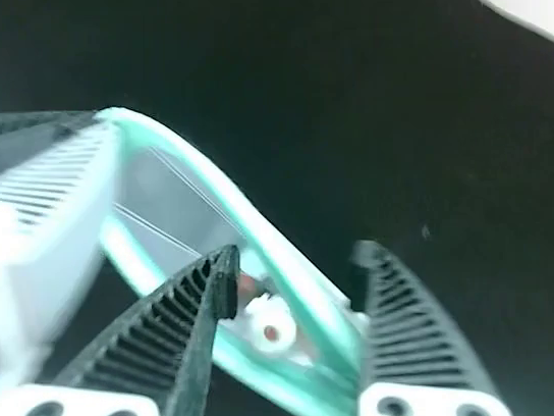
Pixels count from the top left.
[INFO] nearer of point (91, 364) and point (535, 209): point (91, 364)
[INFO] distant one of point (67, 30), point (407, 108): point (67, 30)
[INFO] measured depth of point (447, 24): 17.0 inches
[INFO] point (550, 254) depth value: 12.9 inches
[INFO] camera-to-point (464, 64) distance: 16.2 inches
[INFO] estimated 3D distance, point (535, 209) to point (464, 64): 5.8 inches
